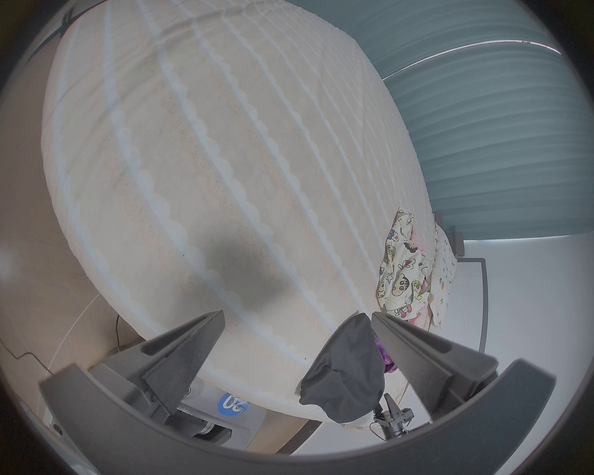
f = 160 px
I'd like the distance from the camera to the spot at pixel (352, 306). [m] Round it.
0.29 m.
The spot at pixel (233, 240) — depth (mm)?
161 mm.
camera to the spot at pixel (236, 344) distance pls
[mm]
152 mm.
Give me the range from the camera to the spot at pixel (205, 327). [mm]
68 mm.
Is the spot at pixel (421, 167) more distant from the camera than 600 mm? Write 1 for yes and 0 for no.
1
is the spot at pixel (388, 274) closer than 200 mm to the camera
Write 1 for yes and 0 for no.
0
